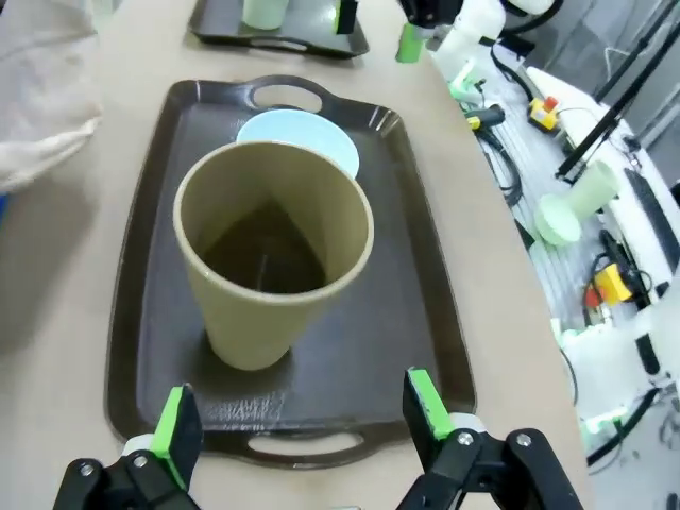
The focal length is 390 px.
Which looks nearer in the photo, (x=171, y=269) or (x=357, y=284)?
(x=171, y=269)

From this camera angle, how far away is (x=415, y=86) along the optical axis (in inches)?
22.61

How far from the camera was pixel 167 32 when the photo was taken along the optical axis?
484mm

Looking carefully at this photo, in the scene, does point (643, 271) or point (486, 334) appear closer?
point (486, 334)

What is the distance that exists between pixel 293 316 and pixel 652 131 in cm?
294.6

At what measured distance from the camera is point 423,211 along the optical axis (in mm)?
393

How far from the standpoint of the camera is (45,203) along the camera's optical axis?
303mm

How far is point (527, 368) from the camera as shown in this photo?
0.362 m

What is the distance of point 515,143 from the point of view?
863mm

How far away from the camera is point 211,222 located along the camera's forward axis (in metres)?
0.208

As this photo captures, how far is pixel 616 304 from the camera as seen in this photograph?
24.91 inches

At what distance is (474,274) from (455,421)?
0.320 metres

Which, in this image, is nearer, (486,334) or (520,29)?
(486,334)

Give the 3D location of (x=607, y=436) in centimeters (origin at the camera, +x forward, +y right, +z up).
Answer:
(48.1, 46.2, -28.8)

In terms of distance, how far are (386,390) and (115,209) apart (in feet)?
0.963

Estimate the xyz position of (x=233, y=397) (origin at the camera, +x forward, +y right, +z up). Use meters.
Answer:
(0.271, -0.073, -0.100)

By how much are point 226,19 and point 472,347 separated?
1.981ft

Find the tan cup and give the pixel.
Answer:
[274,255]
